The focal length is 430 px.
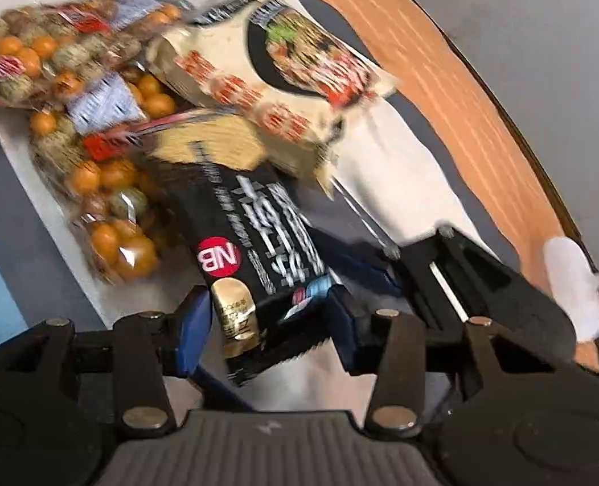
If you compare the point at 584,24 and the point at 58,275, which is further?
the point at 584,24

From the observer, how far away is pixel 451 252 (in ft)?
0.556

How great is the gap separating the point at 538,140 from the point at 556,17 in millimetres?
468

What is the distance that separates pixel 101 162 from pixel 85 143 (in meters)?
0.015

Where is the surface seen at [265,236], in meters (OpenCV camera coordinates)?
(-0.013, -0.002, 0.160)

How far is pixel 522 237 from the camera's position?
0.390 m

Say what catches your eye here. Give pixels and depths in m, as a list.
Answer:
- black cracker pack [256,254]: 0.155 m

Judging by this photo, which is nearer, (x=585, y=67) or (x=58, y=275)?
(x=58, y=275)

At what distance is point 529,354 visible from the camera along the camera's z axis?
8.0cm

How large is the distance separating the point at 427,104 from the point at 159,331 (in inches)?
14.45

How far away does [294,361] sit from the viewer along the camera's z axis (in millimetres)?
218

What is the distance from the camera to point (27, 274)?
17.0 centimetres

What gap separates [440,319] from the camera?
0.151m

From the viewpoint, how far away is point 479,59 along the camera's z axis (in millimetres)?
1422

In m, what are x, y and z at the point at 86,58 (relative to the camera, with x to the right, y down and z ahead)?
(-0.109, -0.093, 0.183)

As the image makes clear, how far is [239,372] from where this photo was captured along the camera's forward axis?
0.159 meters

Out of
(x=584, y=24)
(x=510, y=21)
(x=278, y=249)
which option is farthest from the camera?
(x=510, y=21)

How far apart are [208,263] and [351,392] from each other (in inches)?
4.92
